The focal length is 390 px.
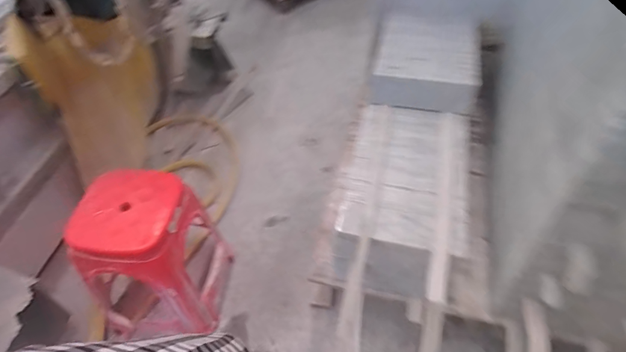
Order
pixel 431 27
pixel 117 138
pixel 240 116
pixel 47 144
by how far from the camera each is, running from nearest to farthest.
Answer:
pixel 47 144 → pixel 431 27 → pixel 117 138 → pixel 240 116

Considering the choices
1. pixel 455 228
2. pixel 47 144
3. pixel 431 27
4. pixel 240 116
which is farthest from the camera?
pixel 240 116

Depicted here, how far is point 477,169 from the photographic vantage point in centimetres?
138.7

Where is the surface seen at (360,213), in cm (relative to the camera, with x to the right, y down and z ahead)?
(12.1, 9.9, 102.9)

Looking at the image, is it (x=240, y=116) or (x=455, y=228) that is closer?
(x=455, y=228)

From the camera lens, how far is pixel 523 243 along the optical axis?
3.060 ft

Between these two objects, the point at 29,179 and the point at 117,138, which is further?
the point at 117,138

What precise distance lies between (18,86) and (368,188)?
105.2 cm

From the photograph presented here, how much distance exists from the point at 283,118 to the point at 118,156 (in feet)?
2.922

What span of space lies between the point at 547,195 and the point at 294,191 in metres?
0.985

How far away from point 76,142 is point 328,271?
112.6 cm

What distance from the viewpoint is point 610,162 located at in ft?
2.325

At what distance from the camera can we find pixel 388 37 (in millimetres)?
1474

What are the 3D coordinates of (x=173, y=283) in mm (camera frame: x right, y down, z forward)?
(-422, 326, 1125)

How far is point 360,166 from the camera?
1.121m

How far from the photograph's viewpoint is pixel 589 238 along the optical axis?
81.2cm

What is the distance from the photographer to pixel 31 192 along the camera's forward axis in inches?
48.96

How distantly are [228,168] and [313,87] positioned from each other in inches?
29.34

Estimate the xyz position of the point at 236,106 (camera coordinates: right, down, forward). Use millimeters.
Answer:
(-433, -388, 2160)

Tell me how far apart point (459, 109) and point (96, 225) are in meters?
1.160

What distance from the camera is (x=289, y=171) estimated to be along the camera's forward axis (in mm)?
1759

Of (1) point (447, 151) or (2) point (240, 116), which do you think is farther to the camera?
(2) point (240, 116)

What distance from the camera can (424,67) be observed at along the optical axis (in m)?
1.310
